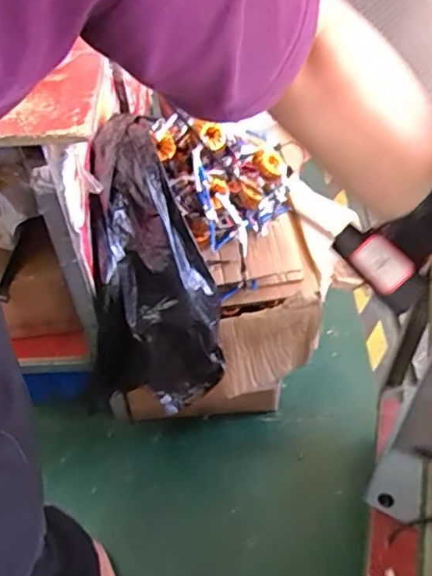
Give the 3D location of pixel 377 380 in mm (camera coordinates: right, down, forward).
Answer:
(384, 221, 1377)

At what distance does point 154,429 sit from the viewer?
1267mm

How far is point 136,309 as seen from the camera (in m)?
0.977

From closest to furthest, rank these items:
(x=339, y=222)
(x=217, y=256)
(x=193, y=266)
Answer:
(x=193, y=266) → (x=217, y=256) → (x=339, y=222)

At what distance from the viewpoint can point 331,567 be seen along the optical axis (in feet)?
3.492

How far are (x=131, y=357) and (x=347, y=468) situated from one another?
1.763ft

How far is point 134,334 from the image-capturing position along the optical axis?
0.981 meters

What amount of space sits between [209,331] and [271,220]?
24.7cm

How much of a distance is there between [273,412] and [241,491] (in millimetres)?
199

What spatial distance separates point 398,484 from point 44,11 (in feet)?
3.130

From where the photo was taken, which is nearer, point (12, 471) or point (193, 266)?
point (12, 471)

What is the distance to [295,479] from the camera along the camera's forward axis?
46.81 inches

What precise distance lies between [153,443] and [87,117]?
772 millimetres

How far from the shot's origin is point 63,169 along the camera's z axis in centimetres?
78.4

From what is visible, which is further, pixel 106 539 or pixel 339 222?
pixel 339 222

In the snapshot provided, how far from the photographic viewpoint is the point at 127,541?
3.658 ft

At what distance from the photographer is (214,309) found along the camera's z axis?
3.285 ft

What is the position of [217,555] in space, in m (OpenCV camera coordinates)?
(0.004, 0.524, 1.103)

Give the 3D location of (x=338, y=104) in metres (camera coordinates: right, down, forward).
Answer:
(0.076, -0.113, 0.370)

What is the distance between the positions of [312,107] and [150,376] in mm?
710

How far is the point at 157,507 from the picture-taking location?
3.806 ft

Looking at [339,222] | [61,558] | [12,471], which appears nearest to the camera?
[12,471]

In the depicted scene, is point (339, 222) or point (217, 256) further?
point (339, 222)
